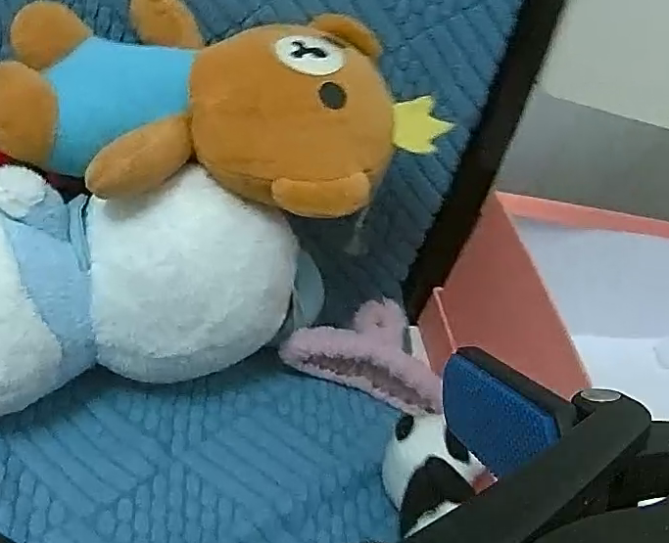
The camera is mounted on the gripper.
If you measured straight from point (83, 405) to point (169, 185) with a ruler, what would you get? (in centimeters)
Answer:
13.0 centimeters
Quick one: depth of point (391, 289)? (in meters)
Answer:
0.506 meters
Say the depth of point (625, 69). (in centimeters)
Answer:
49.0 centimeters
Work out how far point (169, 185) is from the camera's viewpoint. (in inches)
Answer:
13.7 inches
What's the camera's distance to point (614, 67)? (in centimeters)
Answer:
48.6 centimeters
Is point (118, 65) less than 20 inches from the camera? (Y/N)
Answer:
Y
